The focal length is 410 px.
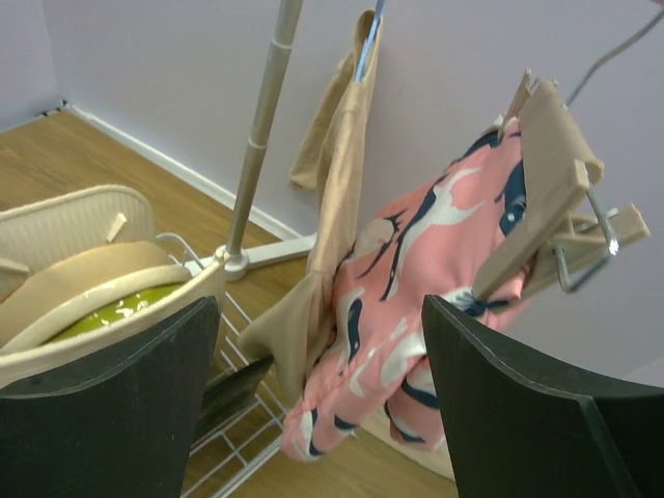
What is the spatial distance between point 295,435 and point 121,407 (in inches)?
8.68

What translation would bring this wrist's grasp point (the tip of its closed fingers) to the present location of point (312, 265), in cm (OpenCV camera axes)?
(-0.8, -1.1, 10.8)

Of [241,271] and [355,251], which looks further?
[241,271]

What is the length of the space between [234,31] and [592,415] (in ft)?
2.237

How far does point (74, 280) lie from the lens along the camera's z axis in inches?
15.10

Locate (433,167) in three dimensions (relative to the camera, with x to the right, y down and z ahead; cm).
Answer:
(14.5, -12.4, 60.1)

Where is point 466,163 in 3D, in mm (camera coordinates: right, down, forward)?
(103, -68, 317)

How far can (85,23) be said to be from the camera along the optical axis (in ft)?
2.344

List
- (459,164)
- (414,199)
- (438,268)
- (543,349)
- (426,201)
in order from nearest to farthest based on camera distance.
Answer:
(438,268)
(426,201)
(459,164)
(414,199)
(543,349)

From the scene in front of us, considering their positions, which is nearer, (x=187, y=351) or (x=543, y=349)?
(x=187, y=351)

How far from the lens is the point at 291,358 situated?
318 millimetres

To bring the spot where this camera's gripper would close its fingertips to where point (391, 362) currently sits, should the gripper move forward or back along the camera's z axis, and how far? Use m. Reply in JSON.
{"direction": "forward", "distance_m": 0.031}

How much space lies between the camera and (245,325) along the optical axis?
61.8 centimetres

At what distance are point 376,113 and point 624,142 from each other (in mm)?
314

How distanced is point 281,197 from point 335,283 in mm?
416

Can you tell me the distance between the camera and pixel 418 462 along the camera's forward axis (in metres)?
0.561

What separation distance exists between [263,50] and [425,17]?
0.808 feet

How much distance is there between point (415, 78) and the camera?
21.20 inches

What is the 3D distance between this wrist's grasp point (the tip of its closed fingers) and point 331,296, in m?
0.202

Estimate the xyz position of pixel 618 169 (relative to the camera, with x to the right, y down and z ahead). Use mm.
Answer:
(350, -101, 497)

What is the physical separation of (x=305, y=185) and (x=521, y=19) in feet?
1.223

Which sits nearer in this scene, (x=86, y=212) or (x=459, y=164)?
(x=459, y=164)

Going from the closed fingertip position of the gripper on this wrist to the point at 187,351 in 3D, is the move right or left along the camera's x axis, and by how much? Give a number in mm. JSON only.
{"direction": "left", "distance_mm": 37}

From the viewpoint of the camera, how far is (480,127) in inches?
21.13

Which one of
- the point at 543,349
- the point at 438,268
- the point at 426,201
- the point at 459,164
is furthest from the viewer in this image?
the point at 543,349

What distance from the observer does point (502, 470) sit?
79 millimetres

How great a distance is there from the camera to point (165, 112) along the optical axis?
2.485ft
